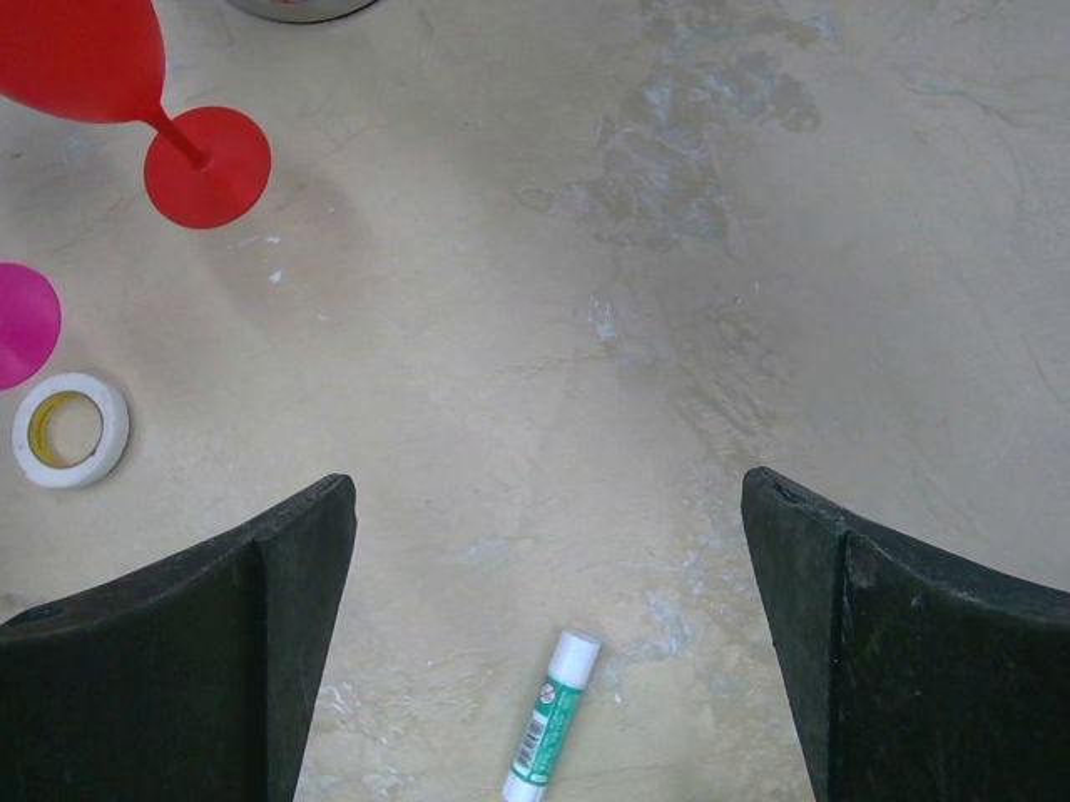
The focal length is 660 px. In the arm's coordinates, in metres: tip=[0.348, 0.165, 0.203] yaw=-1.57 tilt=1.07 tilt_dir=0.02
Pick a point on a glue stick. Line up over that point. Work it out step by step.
Glue stick: at (574, 659)
Spot straight below the gripper: (560, 504)
Gap right in the image ≈ 0.007 m
Gap up in the image ≈ -0.073 m
Image right, in the arm's axes = (cos(yaw), sin(yaw)) = (cos(-1.57), sin(-1.57)) = (0.001, -1.000)
Image up, in the arm's axes = (-sin(yaw), cos(yaw)) = (1.000, 0.001)
Move = gap right * image right + gap up * image up = 0.007 * (0.001, -1.000) + (-0.073) * (1.000, 0.001) = (-0.073, -0.007) m
Goal = tip + move = (0.348, 0.165) + (-0.073, -0.007) = (0.275, 0.158) m
Distance to move = sqrt((-0.073)^2 + (-0.007)^2) = 0.073 m
Lined up already (within 0.02 m)? 0.073 >= 0.02, so no
